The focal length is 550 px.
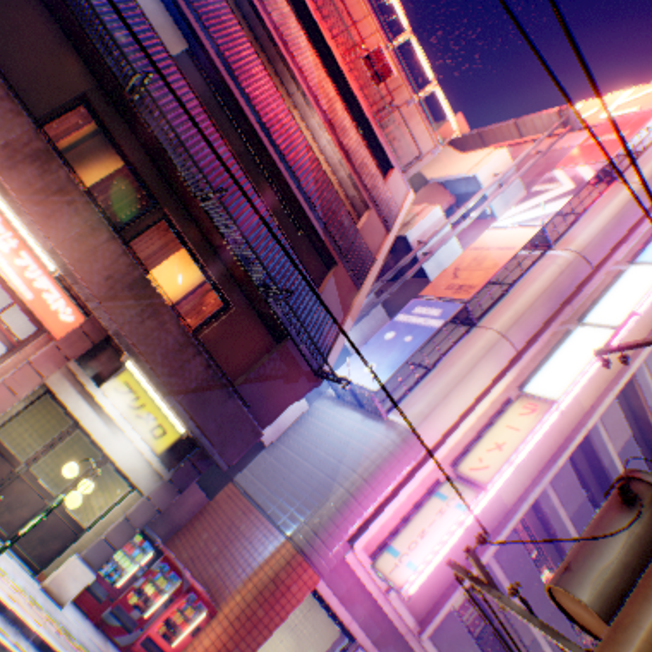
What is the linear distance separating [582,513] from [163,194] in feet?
58.2

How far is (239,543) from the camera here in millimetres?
16168

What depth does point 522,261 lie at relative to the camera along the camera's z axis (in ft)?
67.7

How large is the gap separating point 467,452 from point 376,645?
598 centimetres

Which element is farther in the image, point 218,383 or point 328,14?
point 328,14

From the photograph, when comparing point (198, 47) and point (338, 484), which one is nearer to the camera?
point (198, 47)

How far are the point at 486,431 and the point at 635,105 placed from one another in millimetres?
20034

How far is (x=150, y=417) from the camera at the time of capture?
40.6 feet

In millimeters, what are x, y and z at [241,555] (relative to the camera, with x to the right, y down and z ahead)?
(-2385, 6259, 15715)

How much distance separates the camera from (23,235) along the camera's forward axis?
10.8 m

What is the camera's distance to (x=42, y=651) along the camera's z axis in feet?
33.4

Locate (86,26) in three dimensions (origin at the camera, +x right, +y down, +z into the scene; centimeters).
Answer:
(-467, -585, 1003)

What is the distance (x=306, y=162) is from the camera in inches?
614

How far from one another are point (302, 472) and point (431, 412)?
14.2ft

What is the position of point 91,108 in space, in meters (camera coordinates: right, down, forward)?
(-5.14, -4.78, 11.45)

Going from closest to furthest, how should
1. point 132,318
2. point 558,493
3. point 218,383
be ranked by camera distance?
point 132,318 < point 218,383 < point 558,493

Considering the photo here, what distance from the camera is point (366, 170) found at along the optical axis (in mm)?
18845

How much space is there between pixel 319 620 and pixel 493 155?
21.4 metres

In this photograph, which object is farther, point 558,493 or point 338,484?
point 558,493

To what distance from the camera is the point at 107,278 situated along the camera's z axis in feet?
35.1

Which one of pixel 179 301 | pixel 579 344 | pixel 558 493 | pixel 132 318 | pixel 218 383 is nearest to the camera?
pixel 132 318

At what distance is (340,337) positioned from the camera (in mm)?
14538

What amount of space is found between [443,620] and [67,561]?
1111cm
